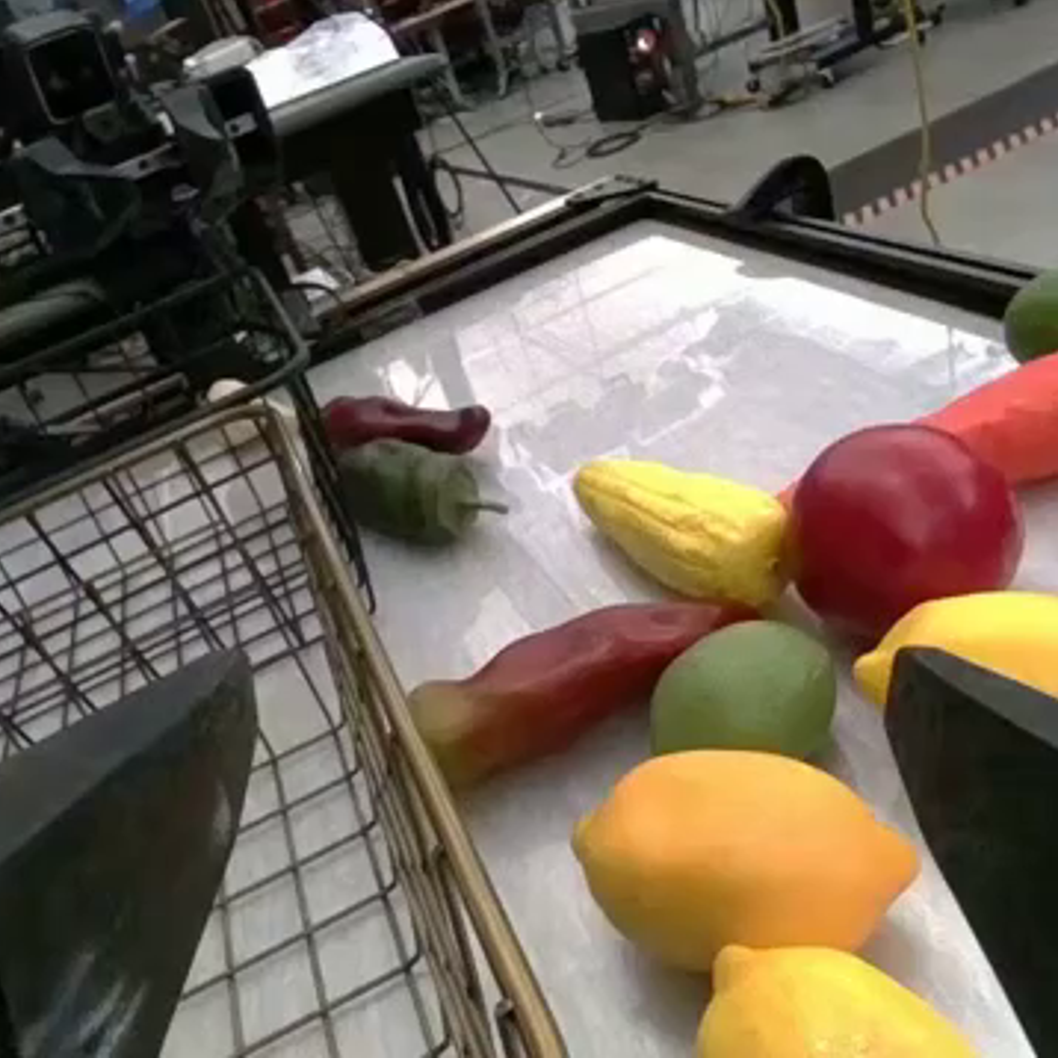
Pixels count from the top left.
Input: Could a parallel gripper set to 0.02m close around the yellow corn cob? Return a boolean.
Output: false
Input: Quick one: the yellow lemon at (1053,642) or the yellow corn cob, which is farther out from the camera? Tell me briefly.
Output: The yellow corn cob sits farther back.
